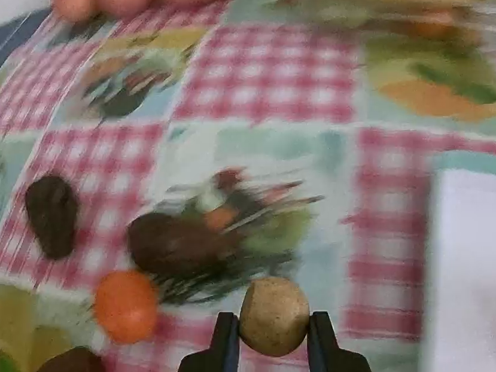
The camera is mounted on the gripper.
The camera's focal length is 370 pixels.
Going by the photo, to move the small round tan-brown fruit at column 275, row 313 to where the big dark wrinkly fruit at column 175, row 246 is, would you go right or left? left
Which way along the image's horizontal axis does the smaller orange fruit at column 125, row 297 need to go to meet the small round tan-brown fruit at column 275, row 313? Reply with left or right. right
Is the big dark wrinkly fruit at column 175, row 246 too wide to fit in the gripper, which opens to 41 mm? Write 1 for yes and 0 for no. 0
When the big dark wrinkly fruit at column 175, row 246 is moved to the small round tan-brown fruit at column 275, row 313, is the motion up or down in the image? down
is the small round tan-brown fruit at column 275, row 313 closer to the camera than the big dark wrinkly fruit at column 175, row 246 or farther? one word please closer
